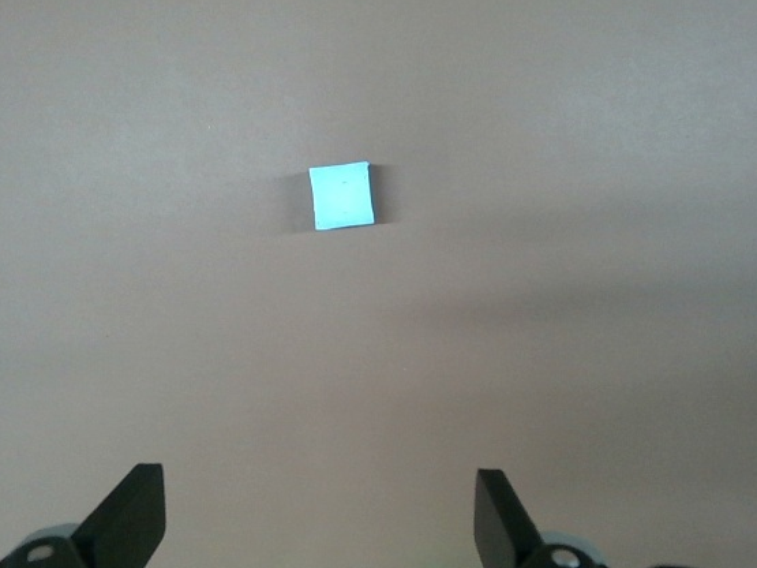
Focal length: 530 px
Figure out the distance from the fingertips to the blue block. About 15.9 inches.
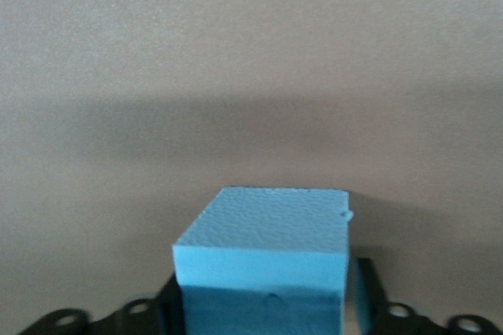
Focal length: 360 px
Figure out the distance from the fingertips to the blue block. About 2.2 inches.
